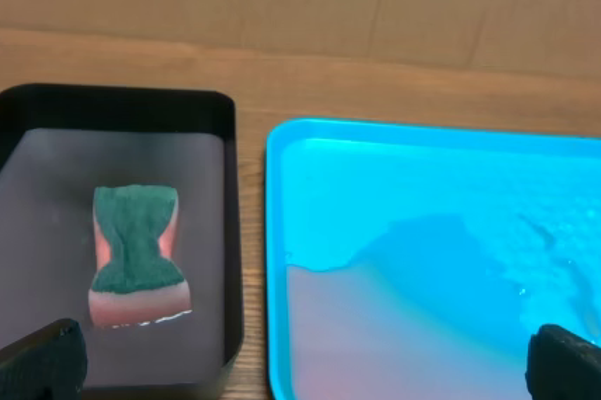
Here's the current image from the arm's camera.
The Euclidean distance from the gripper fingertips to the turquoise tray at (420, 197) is 12.1 in.
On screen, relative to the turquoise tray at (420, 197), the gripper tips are lower.
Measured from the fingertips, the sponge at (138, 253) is 7.8 in away.
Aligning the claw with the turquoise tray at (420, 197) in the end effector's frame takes 3.7 in right and 4.2 in down.
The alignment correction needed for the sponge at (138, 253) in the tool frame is 3.9 in left and 3.2 in down.
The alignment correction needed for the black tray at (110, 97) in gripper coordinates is 6.6 in left and 1.2 in down.
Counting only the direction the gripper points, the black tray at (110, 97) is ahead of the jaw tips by 12.0 in.
